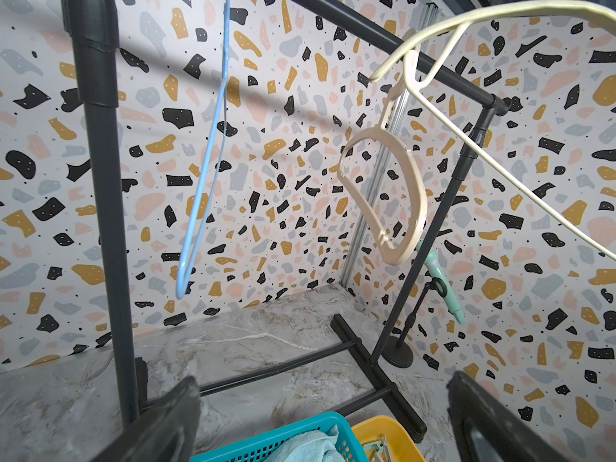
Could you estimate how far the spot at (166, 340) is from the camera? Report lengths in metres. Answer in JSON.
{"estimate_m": 0.679}
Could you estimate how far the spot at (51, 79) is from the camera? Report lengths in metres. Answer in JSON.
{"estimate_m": 0.429}
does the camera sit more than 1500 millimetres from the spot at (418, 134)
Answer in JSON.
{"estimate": false}
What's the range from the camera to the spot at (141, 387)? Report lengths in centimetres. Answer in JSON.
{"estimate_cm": 53.3}
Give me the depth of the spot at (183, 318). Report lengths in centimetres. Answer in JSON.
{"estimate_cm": 75.5}
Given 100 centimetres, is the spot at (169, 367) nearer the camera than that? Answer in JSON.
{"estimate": true}
